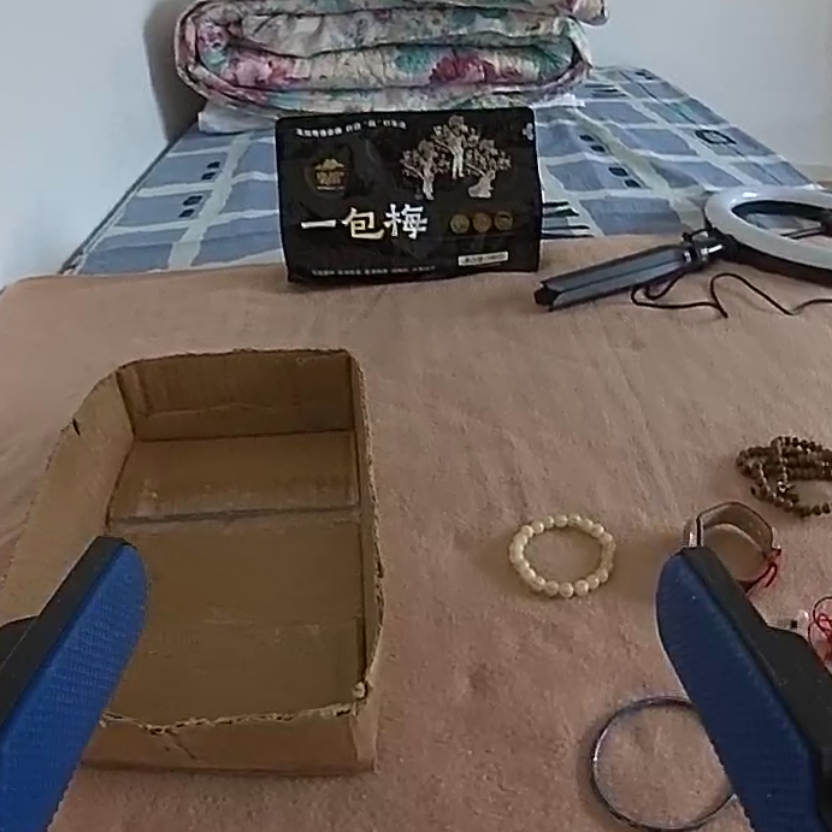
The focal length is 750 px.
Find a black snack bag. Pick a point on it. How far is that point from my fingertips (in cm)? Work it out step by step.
Where the fingertips would meet: at (393, 545), depth ≈ 13.1 cm
Black snack bag: at (381, 198), depth ≈ 64.5 cm
Forward = object depth - fingertip depth = 64.5 - 13.1 = 51.4 cm
Right of the fingertips ≈ -1.2 cm
Down from the fingertips ≈ -16.9 cm
Total distance = sqrt(forward^2 + right^2 + down^2) = sqrt(51.4^2 + (-1.2)^2 + (-16.9)^2) = 54.1 cm
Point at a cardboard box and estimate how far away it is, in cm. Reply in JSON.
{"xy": [226, 464], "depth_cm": 46.0}
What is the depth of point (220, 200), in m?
0.95
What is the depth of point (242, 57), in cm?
116.6
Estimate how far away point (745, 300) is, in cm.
61.5
